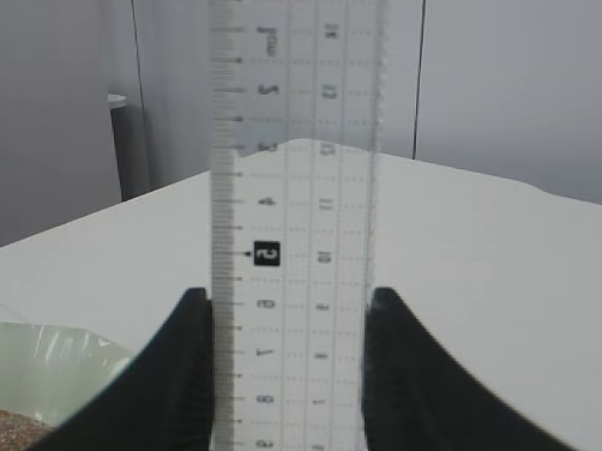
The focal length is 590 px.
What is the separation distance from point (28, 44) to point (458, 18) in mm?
827

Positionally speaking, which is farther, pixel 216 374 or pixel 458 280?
pixel 458 280

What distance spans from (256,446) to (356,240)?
47 millimetres

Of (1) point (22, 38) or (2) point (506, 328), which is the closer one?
(2) point (506, 328)

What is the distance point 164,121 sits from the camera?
1484mm

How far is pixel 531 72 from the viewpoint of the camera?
33.16 inches

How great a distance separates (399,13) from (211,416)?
92.3 centimetres

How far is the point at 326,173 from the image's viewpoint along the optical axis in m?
0.10

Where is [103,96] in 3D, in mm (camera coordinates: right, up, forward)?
(-447, 292, 1312)

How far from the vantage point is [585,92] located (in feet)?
2.65

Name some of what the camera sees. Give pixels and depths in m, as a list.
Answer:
- plate (16, 354): 0.422 m
- ruler (296, 96): 0.101 m

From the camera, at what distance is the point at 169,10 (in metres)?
1.31

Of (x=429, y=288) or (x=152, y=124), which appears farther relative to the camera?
(x=152, y=124)

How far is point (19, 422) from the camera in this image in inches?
13.38

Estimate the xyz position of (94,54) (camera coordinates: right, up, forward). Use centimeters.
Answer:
(-45.2, 37.3, 126.0)

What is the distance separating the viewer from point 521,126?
0.88 meters

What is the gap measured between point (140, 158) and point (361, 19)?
1.59 metres

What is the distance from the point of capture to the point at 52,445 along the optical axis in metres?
0.07
